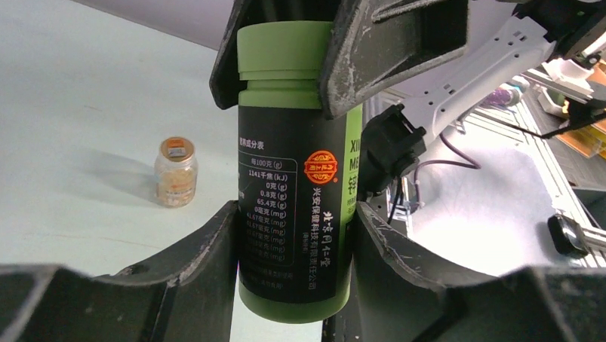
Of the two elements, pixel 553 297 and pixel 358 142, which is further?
pixel 358 142

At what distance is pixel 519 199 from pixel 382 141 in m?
0.43

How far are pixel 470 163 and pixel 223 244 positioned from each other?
2.343 ft

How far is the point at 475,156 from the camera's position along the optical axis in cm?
72.7

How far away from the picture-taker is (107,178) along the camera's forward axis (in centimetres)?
42.3

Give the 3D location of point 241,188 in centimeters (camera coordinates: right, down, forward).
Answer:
(-2.3, 0.7, 12.3)

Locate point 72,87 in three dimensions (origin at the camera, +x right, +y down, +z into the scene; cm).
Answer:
(-35.2, -12.8, 49.2)

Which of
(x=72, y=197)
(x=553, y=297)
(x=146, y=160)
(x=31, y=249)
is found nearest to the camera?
(x=553, y=297)

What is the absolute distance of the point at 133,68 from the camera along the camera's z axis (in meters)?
0.56

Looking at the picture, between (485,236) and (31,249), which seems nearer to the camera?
(31,249)

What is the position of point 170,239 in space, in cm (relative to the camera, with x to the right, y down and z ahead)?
(-16.4, 8.6, 40.3)

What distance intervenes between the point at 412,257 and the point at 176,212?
39.4 cm

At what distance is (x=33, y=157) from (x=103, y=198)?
0.10 m

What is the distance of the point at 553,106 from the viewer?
2.89 m

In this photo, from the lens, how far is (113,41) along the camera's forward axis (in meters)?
0.58

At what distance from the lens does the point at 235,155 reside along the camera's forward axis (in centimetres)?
51.6

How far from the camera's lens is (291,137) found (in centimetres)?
10.7

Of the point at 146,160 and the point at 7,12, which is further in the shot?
the point at 7,12

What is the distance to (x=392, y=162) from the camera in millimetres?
452

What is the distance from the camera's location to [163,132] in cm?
49.7

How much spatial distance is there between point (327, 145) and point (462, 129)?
77.0 cm

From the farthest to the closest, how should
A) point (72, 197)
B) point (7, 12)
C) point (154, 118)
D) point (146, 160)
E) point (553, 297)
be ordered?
point (7, 12) > point (154, 118) > point (146, 160) > point (72, 197) > point (553, 297)

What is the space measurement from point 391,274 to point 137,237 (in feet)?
1.25
